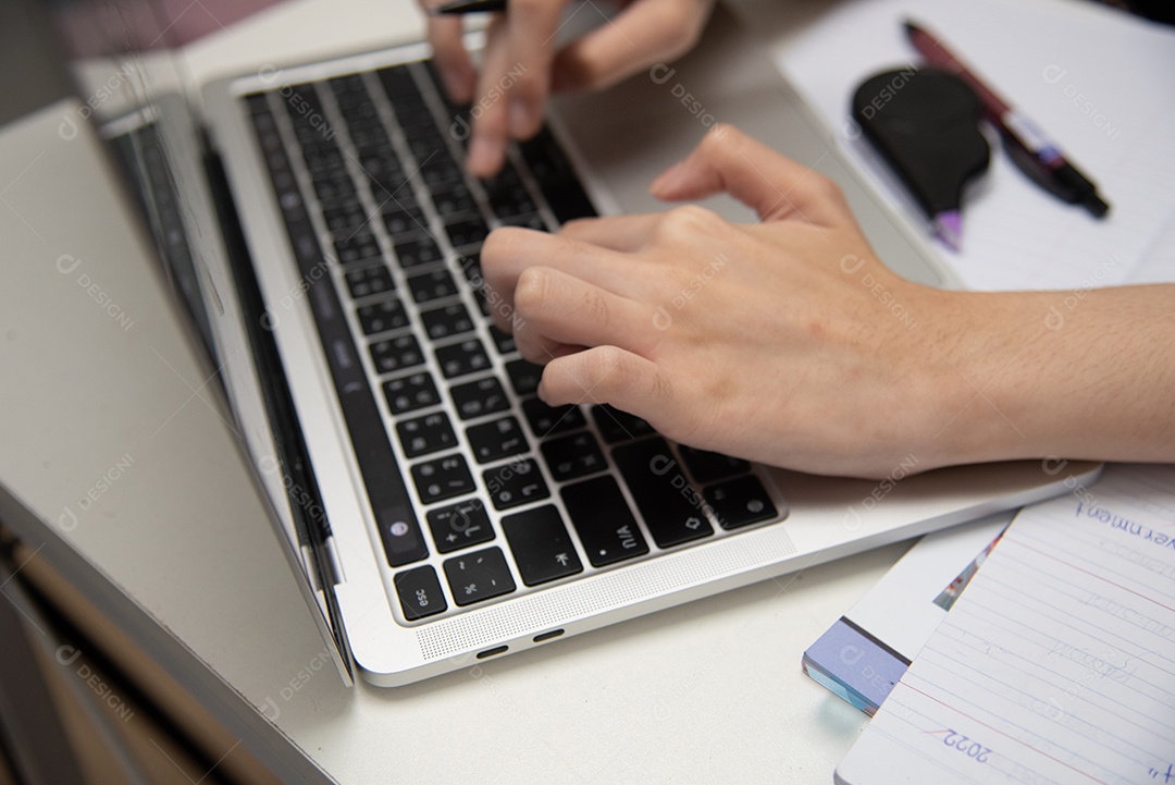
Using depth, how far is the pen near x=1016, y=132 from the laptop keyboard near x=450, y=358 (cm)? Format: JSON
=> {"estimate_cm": 27.4}
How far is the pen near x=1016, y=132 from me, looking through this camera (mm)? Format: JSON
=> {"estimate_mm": 581}
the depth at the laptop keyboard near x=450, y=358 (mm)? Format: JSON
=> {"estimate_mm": 498}
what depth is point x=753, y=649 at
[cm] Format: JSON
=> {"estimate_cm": 43.9}
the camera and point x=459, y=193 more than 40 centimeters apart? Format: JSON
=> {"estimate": true}
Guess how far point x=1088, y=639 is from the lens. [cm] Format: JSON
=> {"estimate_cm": 42.7}
